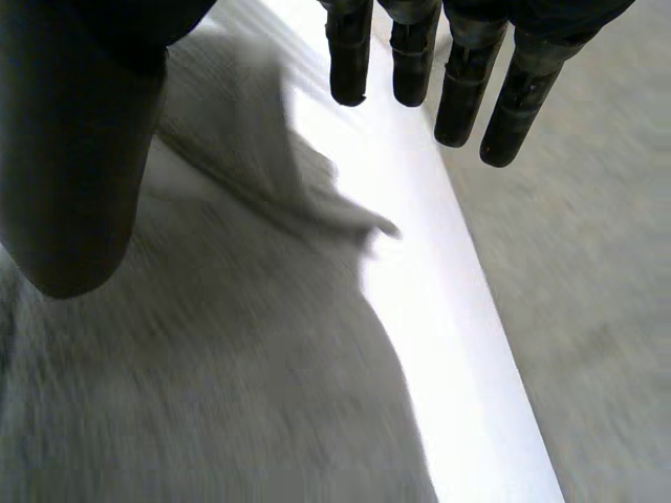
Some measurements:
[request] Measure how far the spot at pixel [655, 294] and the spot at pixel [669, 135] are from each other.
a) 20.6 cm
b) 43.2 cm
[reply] a
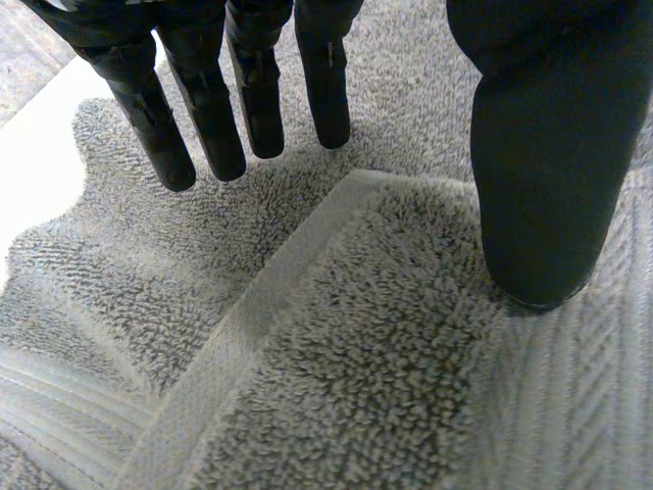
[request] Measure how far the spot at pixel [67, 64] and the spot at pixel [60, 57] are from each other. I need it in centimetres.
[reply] 1.1 cm
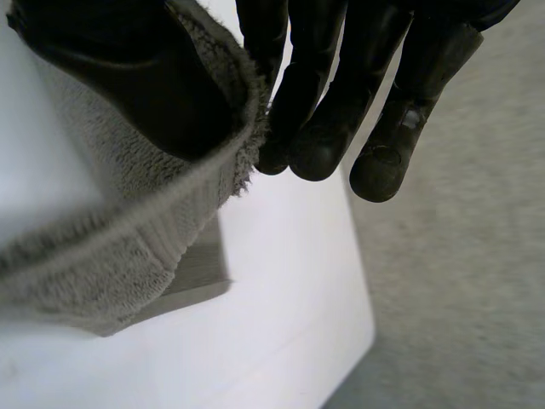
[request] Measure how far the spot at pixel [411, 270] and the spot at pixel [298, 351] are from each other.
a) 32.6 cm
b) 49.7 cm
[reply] a
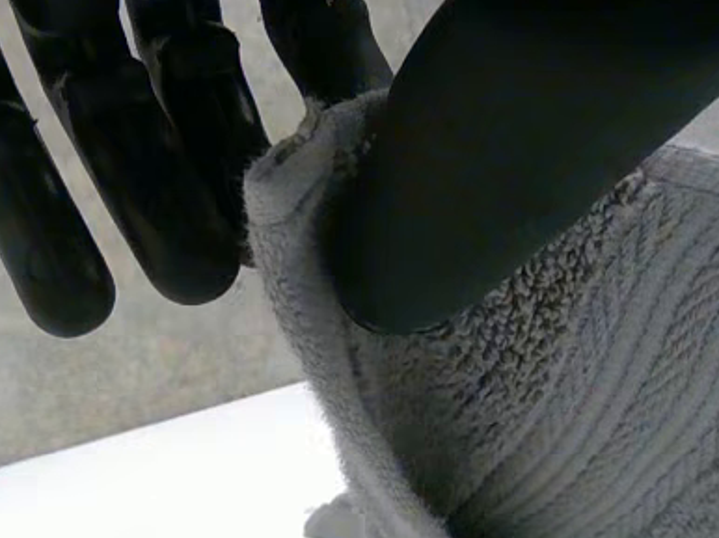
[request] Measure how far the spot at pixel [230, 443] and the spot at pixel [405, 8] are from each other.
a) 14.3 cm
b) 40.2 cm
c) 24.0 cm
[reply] b
